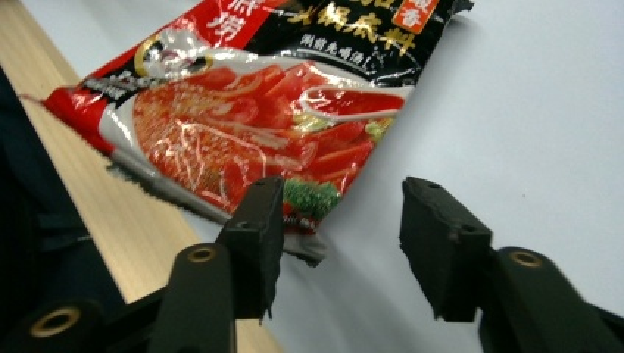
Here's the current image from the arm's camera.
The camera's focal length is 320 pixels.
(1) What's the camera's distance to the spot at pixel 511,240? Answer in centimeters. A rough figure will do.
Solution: Around 14 centimeters.
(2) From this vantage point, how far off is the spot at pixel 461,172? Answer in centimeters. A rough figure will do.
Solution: Around 16 centimeters.
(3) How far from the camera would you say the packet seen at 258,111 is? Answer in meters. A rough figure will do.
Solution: Around 0.16 meters.
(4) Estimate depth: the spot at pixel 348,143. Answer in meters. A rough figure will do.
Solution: Around 0.14 meters.
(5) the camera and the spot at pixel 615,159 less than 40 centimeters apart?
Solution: Yes.
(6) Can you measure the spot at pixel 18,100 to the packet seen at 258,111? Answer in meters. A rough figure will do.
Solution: Around 0.21 meters.
